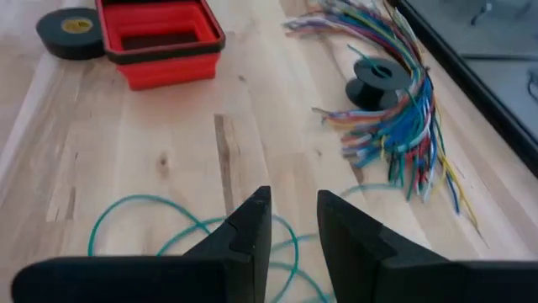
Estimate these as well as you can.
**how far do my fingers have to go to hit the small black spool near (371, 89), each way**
right: 109 millimeters, up: 13 millimeters, forward: 234 millimeters

